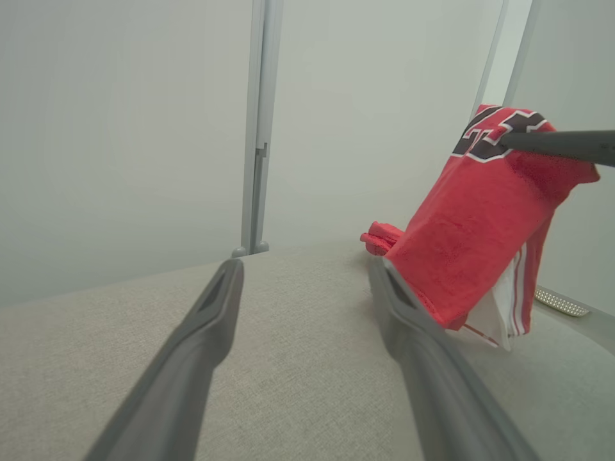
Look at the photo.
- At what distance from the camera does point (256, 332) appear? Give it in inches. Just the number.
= 11.7
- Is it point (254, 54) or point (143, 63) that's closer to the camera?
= point (143, 63)
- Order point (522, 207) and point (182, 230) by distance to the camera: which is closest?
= point (522, 207)
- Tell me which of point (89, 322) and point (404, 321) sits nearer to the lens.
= point (404, 321)
